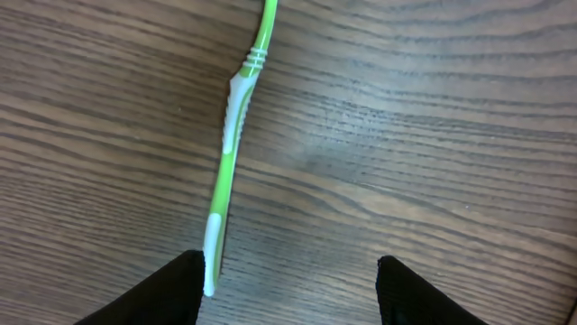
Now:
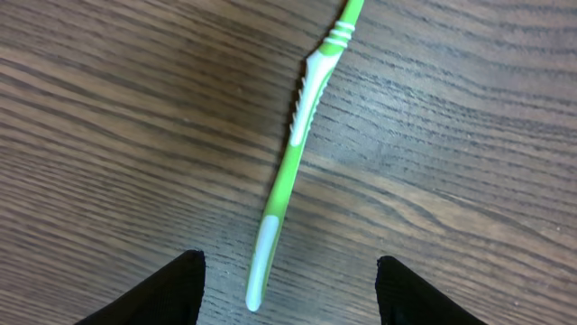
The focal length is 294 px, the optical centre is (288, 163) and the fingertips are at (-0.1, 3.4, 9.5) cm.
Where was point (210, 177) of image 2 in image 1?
[163, 185]
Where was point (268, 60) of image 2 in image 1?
[200, 83]
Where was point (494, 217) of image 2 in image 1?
[410, 201]
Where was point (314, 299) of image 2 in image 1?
[263, 282]
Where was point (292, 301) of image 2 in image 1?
[244, 286]
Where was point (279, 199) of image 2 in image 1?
[219, 199]
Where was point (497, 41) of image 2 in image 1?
[394, 51]
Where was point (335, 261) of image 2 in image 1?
[278, 249]
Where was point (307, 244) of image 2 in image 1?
[252, 236]
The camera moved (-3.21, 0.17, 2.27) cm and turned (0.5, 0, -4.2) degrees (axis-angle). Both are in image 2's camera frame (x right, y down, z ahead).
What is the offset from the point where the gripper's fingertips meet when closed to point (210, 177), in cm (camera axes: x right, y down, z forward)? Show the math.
Same point in image 1: (163, 185)
Lens distortion: small
With the camera's turn undone = (163, 185) rotated by (-0.5, 0, 4.2) degrees = (162, 178)
Disparity in x = 162 - 210 = -48 px
Pixels from centre = 162 - 288 = -126 px
Depth = (focal length · move right - pixels from centre · move ahead) / disparity = (294 · (-3.21) - (-126) · 2.27) / (-48) = (-943.74 - (-286.02)) / (-48) = -657.72 / (-48) = 13.7 cm
Right of the camera = (x - centre x) · depth / focal length = (210 - 288) · 13.7 / 294 = -3.6 cm
Down from the camera = (y - centre y) · depth / focal length = (177 - 163) · 13.7 / 294 = 0.7 cm
From the fingertips = (right, down, depth) - fingertips = (-3.6, 0.7, 13.7) - (-0.1, 3.4, 9.5) = (-3.5, -2.7, 4.2) cm
Between the fingers? no
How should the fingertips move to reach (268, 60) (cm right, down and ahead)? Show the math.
Same point in image 1: (200, 83)
Lens distortion: small
With the camera's turn undone = (200, 83) rotated by (-0.5, 0, 4.2) degrees = (206, 80)
Disparity in x = 206 - 268 = -62 px
Pixels from centre = 206 - 288 = -82 px
Depth = (focal length · move right - pixels from centre · move ahead) / disparity = (294 · (-3.21) - (-82) · 2.27) / (-62) = (-943.74 - (-186.14)) / (-62) = -757.6 / (-62) = 12.2 cm
Right of the camera = (x - centre x) · depth / focal length = (268 - 288) · 12.2 / 294 = -0.8 cm
Down from the camera = (y - centre y) · depth / focal length = (60 - 163) · 12.2 / 294 = -4.3 cm
From the fingertips = (right, down, depth) - fingertips = (-0.8, -4.3, 12.2) - (-0.1, 3.4, 9.5) = (-0.7, -7.7, 2.7) cm
Between the fingers? no
